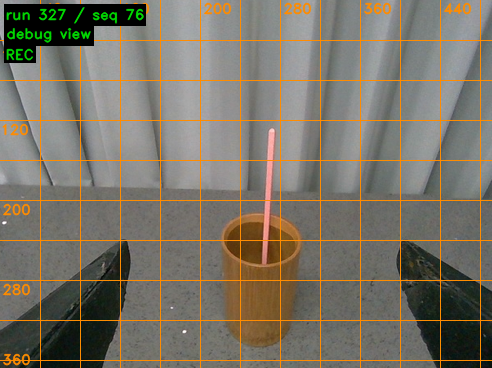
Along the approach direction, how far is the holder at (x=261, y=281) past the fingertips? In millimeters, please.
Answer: Estimated 144 millimeters.
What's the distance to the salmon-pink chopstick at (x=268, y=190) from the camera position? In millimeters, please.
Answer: Roughly 361 millimeters.
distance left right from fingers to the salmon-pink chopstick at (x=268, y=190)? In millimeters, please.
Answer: Should be 33 millimeters right.
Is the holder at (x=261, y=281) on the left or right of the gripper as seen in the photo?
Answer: The answer is right.
